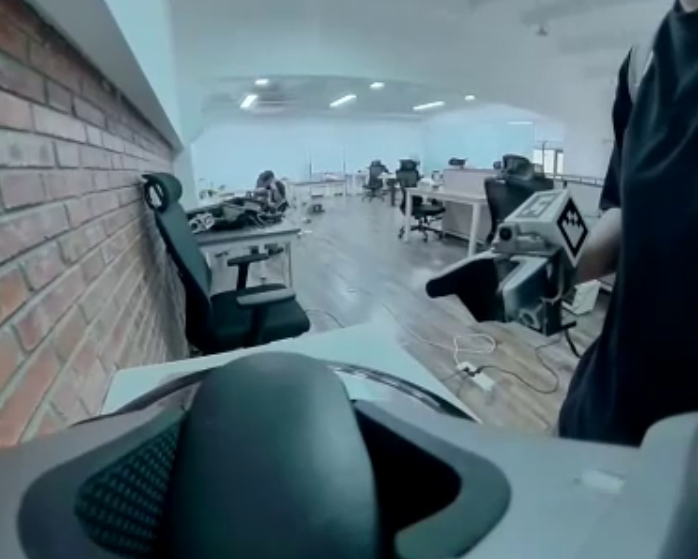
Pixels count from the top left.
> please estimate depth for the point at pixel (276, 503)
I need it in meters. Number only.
0.07
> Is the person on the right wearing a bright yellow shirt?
No, the person's shirt is dark.
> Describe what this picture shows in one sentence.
It shows an open office room with a brick wall on the left, desks and black chairs on a wood-look floor, and a person in dark clothing on the right beside a device with a black-and-white marker on it.
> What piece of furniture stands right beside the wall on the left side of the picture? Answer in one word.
Chair
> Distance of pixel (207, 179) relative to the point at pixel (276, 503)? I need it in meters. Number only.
6.16
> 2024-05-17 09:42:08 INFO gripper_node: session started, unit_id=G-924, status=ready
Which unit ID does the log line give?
The unit ID in the log line is G-924.
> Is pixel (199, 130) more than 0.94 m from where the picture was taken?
yes
